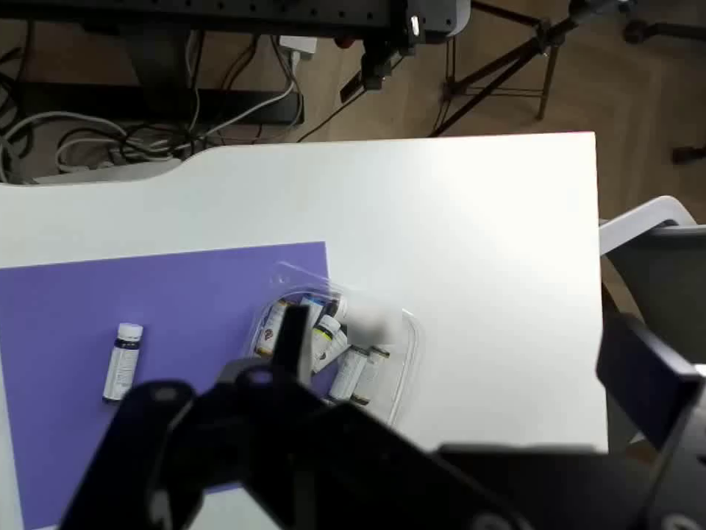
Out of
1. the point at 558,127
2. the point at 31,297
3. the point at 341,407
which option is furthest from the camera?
the point at 558,127

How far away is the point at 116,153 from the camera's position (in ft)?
3.97

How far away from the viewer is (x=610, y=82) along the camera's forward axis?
1623mm

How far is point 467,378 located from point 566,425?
162 millimetres

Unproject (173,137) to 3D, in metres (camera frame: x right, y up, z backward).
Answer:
(-0.405, 0.289, -1.227)

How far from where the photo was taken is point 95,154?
3.979 feet

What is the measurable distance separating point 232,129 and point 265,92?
0.390 ft

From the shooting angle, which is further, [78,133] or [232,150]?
[78,133]

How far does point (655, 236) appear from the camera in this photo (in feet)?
2.79

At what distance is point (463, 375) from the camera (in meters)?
0.66

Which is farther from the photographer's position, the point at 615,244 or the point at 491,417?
the point at 615,244

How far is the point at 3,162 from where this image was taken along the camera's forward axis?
1.16 meters

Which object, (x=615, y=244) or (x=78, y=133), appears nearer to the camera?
(x=615, y=244)

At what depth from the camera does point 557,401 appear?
2.276 ft

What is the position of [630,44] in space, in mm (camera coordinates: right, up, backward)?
(843, 669, -1636)

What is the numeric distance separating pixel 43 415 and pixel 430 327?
41.7 cm

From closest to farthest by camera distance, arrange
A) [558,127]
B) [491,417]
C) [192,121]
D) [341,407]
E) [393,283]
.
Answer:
[341,407]
[393,283]
[491,417]
[192,121]
[558,127]

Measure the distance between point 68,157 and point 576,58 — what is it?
1.39 m

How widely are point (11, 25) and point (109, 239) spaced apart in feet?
3.10

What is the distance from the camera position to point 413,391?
631 mm

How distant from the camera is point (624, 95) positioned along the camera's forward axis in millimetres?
1638

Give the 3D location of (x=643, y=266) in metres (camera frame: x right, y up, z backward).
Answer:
(0.485, -0.002, -0.897)

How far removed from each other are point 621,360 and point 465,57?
1465 mm
